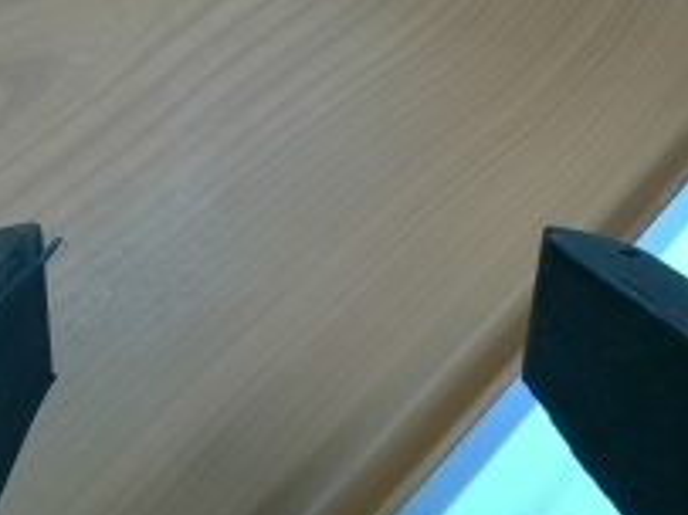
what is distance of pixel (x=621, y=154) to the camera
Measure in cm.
18.6 centimetres
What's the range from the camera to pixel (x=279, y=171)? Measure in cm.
16.6 centimetres
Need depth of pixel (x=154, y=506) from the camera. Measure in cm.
13.1 centimetres
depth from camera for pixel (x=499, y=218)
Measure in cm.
17.2 centimetres
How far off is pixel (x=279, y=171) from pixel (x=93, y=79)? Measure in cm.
5.0 centimetres
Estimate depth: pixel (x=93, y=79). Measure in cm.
16.6 centimetres
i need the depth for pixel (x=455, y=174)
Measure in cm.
17.5 centimetres
